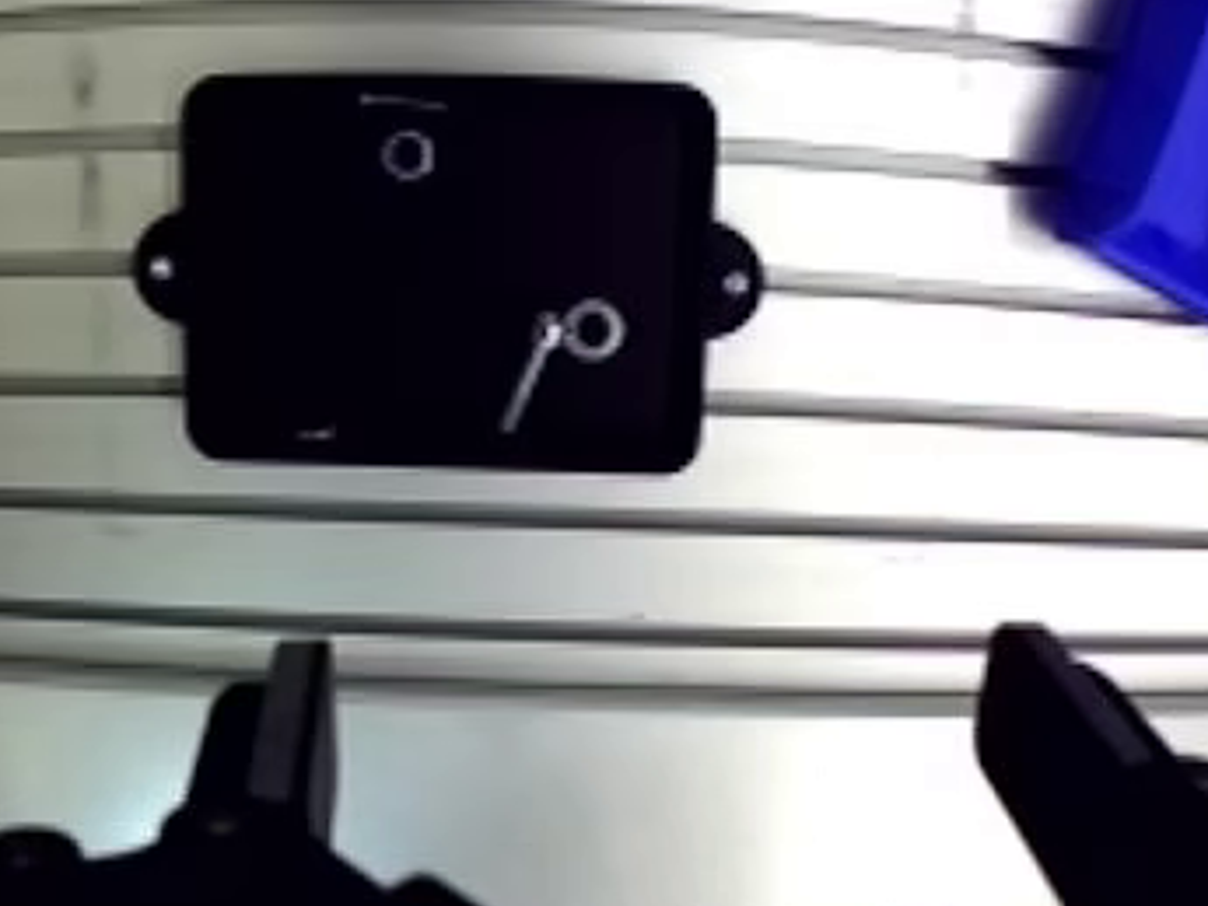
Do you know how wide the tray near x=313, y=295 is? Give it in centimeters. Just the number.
15.1

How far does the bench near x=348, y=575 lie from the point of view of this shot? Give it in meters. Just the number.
0.555

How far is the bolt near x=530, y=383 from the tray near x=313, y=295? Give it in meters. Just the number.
0.089

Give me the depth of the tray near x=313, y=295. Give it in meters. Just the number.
0.508

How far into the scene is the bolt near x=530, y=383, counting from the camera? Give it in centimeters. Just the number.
51.4

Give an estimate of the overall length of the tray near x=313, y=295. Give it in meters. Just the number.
0.244

